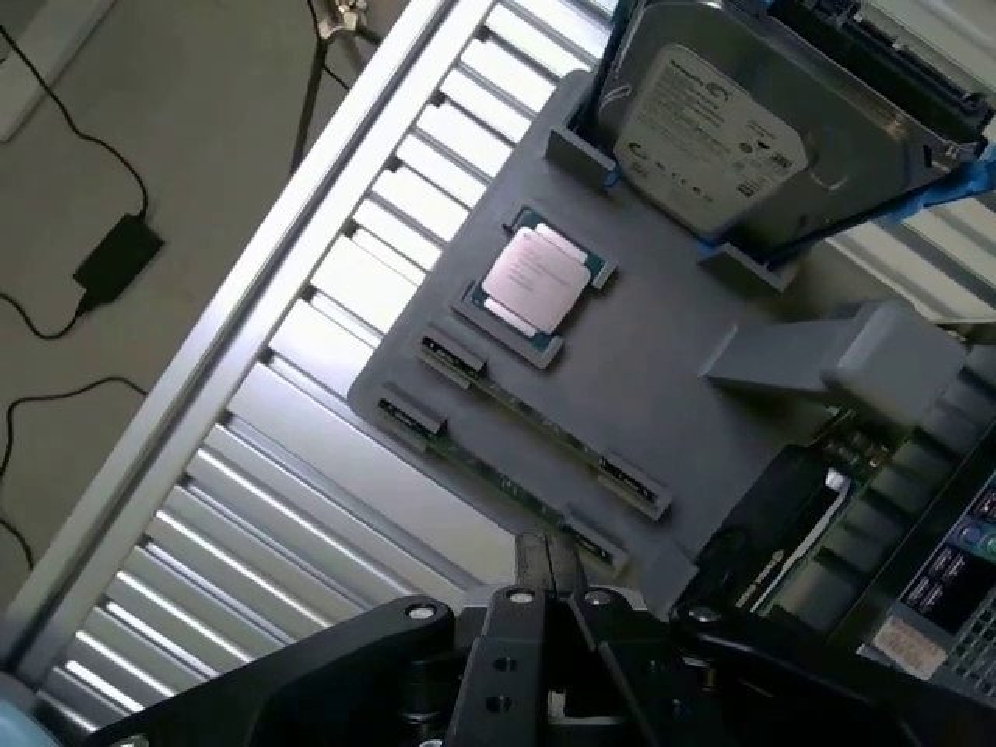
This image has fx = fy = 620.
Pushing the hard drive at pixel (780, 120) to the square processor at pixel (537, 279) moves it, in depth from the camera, farther
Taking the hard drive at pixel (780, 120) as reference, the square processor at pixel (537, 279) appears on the left side in the photo.
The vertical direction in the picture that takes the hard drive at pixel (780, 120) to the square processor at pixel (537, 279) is down.
